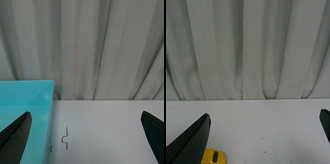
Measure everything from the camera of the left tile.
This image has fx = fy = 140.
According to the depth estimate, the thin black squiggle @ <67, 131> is 40 cm from the camera.
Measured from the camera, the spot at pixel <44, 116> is 43 cm away.
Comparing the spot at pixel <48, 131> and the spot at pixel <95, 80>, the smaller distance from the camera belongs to the spot at pixel <48, 131>.
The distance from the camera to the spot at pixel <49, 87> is 44 cm.
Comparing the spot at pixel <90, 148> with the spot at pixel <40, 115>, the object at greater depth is the spot at pixel <40, 115>.
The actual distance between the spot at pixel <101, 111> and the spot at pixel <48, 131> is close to 22 cm.
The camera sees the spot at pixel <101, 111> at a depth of 48 cm.
